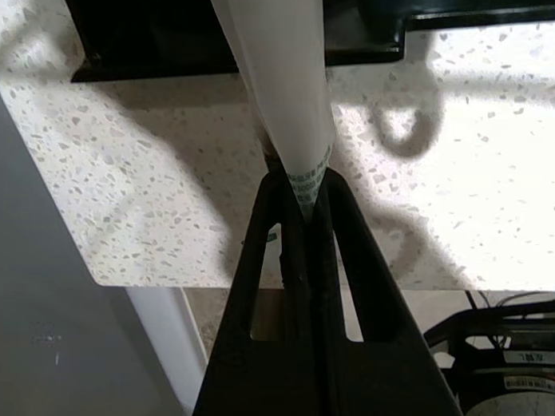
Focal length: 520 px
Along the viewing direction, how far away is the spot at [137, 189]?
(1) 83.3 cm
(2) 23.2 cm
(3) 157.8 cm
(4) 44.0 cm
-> (2) 23.2 cm
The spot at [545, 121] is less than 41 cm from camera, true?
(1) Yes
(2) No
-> (1) Yes
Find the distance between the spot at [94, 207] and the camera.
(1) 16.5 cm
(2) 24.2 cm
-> (2) 24.2 cm
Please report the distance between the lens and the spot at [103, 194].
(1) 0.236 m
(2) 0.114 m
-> (1) 0.236 m
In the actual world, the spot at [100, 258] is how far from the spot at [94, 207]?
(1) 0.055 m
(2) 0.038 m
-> (2) 0.038 m
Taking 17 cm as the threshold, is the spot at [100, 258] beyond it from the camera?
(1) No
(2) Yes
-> (2) Yes
